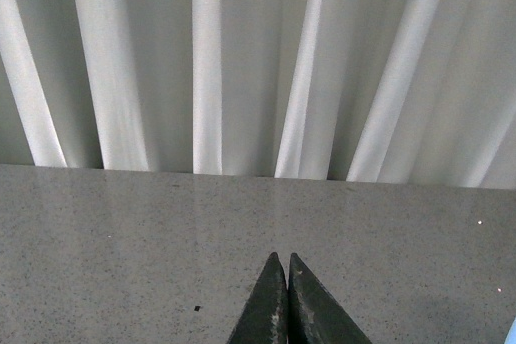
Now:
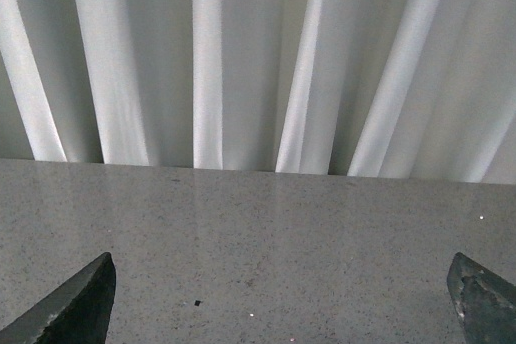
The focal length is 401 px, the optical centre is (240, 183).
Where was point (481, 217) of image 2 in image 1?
[479, 222]
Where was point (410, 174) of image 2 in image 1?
[409, 179]
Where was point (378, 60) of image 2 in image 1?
[376, 65]
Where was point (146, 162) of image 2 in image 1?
[146, 167]
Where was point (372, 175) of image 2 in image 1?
[371, 180]
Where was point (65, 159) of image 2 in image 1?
[65, 164]
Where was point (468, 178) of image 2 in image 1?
[466, 183]
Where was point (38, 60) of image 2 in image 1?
[38, 66]
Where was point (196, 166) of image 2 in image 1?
[196, 171]
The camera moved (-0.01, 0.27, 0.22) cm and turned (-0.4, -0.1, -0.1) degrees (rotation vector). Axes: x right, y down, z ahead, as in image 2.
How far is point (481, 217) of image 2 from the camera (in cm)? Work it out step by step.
Match in image 1: (479, 222)
Lens distortion: small
Corrected for the turn = (479, 222) rotated by (0.4, 0.1, 0.1) degrees = (480, 220)
Disparity in y = 220 - 217 = 3 px, too small to triangulate
Depth ≈ 56.8 cm
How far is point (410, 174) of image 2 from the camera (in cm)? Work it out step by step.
Match in image 1: (409, 179)
Lens distortion: small
Corrected for the turn = (409, 179) rotated by (0.4, 0.1, 0.1) degrees = (410, 176)
Disparity in y = 176 - 174 = 2 px, too small to triangulate
Depth ≈ 66.4 cm
